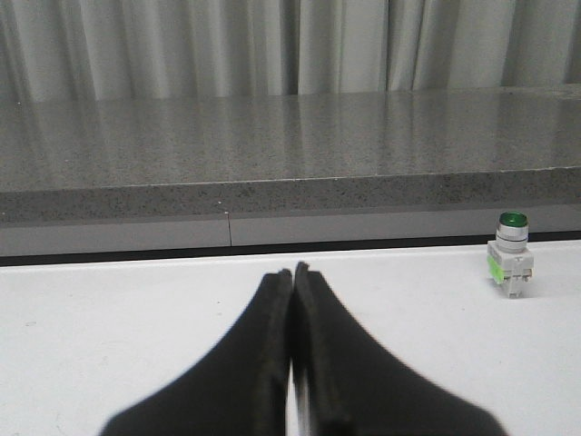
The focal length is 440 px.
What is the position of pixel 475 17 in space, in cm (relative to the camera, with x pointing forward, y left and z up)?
(108.2, -44.3, 43.4)

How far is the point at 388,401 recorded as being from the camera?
63mm

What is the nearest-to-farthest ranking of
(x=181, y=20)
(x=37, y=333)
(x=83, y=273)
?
(x=37, y=333) < (x=83, y=273) < (x=181, y=20)

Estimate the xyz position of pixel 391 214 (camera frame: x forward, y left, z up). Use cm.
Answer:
(53.4, -12.0, -2.0)

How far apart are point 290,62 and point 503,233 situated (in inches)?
30.13

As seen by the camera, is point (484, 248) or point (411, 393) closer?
point (411, 393)

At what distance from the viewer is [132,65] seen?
1087mm

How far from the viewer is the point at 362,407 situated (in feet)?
0.201

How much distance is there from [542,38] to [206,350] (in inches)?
44.69

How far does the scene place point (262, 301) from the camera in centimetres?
10.4

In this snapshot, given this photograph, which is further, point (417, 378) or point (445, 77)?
point (445, 77)

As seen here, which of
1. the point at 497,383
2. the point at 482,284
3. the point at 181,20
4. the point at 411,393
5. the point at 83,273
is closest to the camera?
the point at 411,393

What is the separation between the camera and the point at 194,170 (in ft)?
1.794

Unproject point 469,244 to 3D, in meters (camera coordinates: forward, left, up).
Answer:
(0.552, -0.220, -0.058)

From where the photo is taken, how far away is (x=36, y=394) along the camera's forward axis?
0.346 m

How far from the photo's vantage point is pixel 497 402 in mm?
326

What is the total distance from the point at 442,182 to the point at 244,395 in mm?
482

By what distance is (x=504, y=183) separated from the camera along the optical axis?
51.2cm

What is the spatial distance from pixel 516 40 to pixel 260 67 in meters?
0.637

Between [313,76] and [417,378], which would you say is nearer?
[417,378]

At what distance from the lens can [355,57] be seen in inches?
41.70

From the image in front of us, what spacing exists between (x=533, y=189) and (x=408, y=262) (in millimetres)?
166

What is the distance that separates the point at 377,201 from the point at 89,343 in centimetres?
32.8
